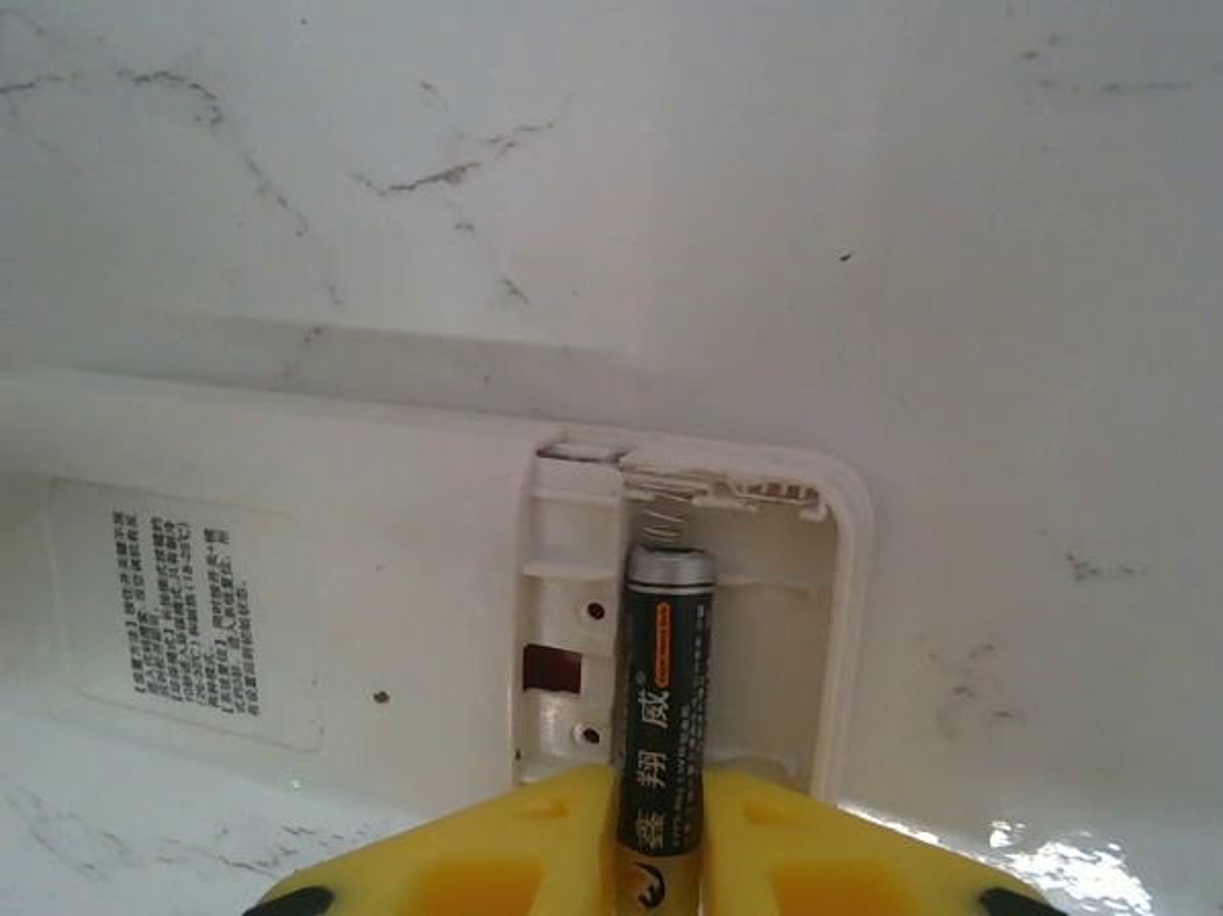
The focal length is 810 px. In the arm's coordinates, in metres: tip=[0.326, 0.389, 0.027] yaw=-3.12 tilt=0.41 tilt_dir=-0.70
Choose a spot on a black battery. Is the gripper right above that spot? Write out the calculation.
Black battery: at (669, 696)
Going straight down, the gripper lands at: (659, 808)
Gap right in the image ≈ 0.002 m
Gap up in the image ≈ 0.016 m
Image right, in the arm's axes = (cos(yaw), sin(yaw)) = (cos(-3.12), sin(-3.12)) = (-1.000, -0.022)
Image up, in the arm's axes = (-sin(yaw), cos(yaw)) = (0.022, -1.000)
Move = gap right · image right + gap up · image up = 0.002 · (-1.000, -0.022) + 0.016 · (0.022, -1.000) = (-0.002, -0.016) m
Target = tip + move = (0.326, 0.389) + (-0.002, -0.016) = (0.324, 0.373) m
Length of the move = √((-0.002)² + (-0.016)²) = 0.016 m
Lined up (within 0.02 m)? 0.016 < 0.02, so yes
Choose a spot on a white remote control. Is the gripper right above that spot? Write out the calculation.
White remote control: at (369, 614)
Going straight down, the gripper lands at: (659, 808)
Gap right in the image ≈ -0.035 m
Gap up in the image ≈ 0.022 m
Image right, in the arm's axes = (cos(yaw), sin(yaw)) = (cos(-3.12), sin(-3.12)) = (-1.000, -0.022)
Image up, in the arm's axes = (-sin(yaw), cos(yaw)) = (0.022, -1.000)
Move = gap right · image right + gap up · image up = -0.035 · (-1.000, -0.022) + 0.022 · (0.022, -1.000) = (0.035, -0.021) m
Target = tip + move = (0.326, 0.389) + (0.035, -0.021) = (0.361, 0.368) m
Length of the move = √(0.035² + (-0.021)²) = 0.041 m
Lined up (within 0.02 m)? 0.041 ≥ 0.02, so no
